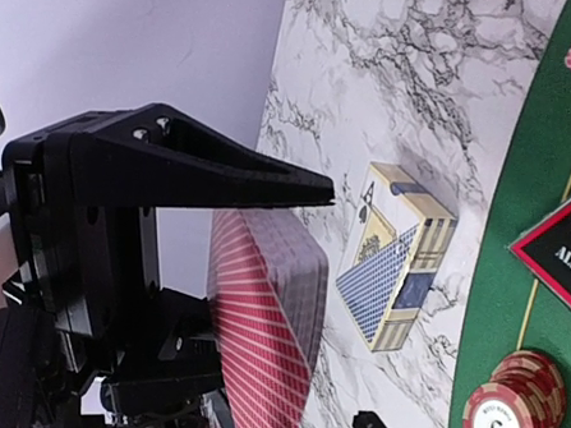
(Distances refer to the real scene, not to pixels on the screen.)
- How far is pixel (143, 116) located from pixel (464, 206)? Roughly is fine.
- 15 cm
- In this picture, how far from the camera is pixel (376, 5)? Roughly is fine.
- 28 cm
- How far from pixel (376, 5) is pixel (229, 42)? Roughly is fine.
- 28 cm
- Is pixel (143, 116) more in the foreground than pixel (464, 206)?
- yes
